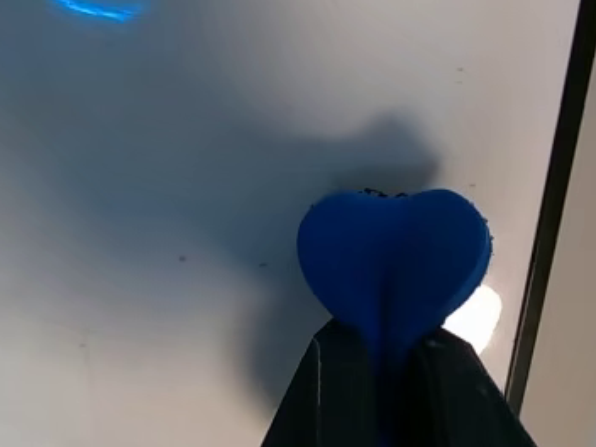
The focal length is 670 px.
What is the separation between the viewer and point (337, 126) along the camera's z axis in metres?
0.129

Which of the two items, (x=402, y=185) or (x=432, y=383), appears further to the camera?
(x=402, y=185)

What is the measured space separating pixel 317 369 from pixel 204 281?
4.3 cm

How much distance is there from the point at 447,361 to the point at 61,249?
7.5 centimetres

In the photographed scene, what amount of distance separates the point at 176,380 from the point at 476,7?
3.72 inches

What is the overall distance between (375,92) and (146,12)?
0.140 feet

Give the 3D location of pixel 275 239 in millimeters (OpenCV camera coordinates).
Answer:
(-4, 3, 135)

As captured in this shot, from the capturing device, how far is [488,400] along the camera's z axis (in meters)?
0.093

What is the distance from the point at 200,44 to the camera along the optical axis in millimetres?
122

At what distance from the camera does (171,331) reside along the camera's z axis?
0.136 m

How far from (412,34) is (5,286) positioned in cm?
9.0

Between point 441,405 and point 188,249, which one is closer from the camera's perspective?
point 441,405

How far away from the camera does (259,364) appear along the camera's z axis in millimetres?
141

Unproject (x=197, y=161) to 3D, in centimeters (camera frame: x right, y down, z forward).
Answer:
(-1.9, -1.1, 12.7)

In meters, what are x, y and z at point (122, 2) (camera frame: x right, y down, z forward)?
(-0.029, -0.037, 0.118)

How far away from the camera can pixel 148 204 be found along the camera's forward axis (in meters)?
0.128

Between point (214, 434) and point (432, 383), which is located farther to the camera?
point (214, 434)

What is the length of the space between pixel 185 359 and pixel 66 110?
0.176ft

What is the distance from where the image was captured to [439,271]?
0.110 metres

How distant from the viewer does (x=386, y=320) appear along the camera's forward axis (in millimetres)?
112

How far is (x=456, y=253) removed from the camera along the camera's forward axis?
0.110 metres
